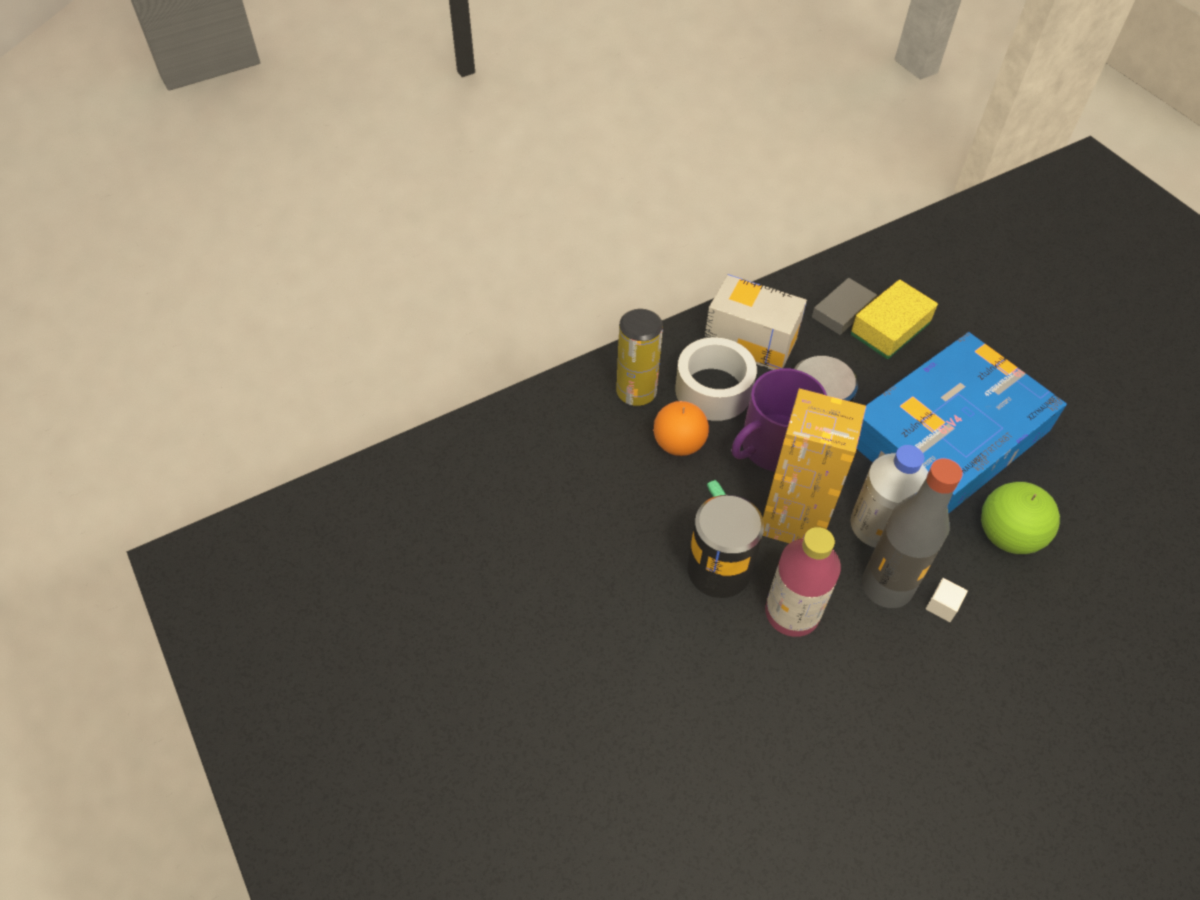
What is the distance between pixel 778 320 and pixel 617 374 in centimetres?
22.0

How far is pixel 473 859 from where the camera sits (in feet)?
3.182

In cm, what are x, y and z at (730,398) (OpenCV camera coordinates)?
(16.4, -6.5, 125.6)

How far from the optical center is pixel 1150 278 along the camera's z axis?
1454mm

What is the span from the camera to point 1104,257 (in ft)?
4.853

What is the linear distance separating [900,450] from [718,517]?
214 millimetres

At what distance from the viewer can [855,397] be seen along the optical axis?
51.81 inches

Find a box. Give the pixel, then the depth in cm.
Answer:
(812, 465), 105.4 cm

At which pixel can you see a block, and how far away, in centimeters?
(946,600), 111.0 centimeters

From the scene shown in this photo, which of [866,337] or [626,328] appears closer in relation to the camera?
[626,328]

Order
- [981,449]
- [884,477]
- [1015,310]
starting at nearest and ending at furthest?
1. [884,477]
2. [981,449]
3. [1015,310]

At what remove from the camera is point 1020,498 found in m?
1.134

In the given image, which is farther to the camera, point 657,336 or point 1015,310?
point 1015,310

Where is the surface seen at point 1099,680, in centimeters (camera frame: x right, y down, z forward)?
(54.5, 25.1, 108.7)

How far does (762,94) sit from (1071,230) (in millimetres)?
1734

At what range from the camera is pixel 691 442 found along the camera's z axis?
1.215 meters

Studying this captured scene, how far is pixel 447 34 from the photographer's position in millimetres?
3225

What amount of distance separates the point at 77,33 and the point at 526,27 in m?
1.439

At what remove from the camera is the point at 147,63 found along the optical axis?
3110 millimetres
